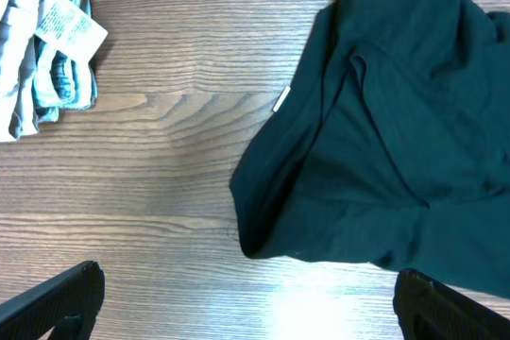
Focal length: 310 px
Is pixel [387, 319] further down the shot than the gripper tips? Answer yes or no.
yes
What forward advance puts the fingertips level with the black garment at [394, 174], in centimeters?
17.8 centimeters
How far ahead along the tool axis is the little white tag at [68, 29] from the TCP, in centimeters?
19.6 centimeters
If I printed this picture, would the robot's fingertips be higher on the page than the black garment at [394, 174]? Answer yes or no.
no
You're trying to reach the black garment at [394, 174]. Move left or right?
right
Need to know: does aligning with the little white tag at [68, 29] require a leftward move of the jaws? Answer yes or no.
yes
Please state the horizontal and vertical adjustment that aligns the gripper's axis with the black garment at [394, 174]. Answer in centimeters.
13.0 centimeters right, 5.3 centimeters down
